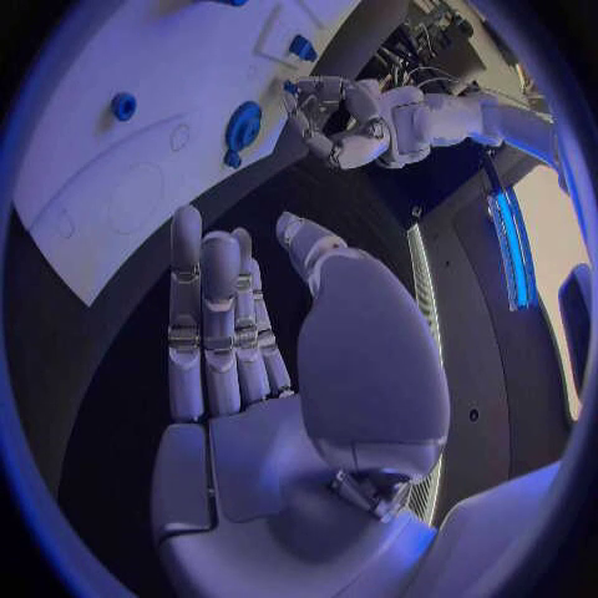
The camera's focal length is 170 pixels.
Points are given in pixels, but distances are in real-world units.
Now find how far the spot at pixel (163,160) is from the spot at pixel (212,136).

Somewhere around 6.0 cm.

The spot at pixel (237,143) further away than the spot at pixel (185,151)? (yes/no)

yes

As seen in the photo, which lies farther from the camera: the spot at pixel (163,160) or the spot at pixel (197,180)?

That would be the spot at pixel (197,180).

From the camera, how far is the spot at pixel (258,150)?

That's 24.3 cm.

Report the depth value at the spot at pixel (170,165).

11.3 cm from the camera.

